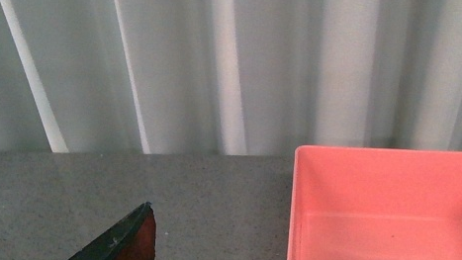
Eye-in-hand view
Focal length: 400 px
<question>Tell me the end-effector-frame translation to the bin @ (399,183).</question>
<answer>right by 0.141 m, down by 0.240 m, forward by 0.319 m</answer>
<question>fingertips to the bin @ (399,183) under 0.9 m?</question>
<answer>yes</answer>
